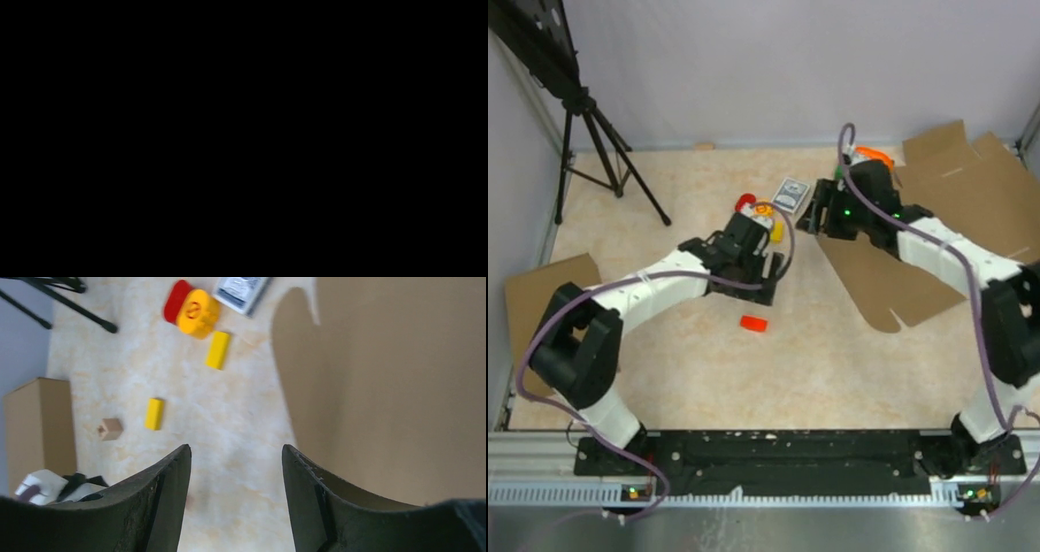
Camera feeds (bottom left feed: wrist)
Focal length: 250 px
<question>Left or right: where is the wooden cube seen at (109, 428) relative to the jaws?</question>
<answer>Left</answer>
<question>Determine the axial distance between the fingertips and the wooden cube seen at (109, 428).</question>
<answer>~0.188m</answer>
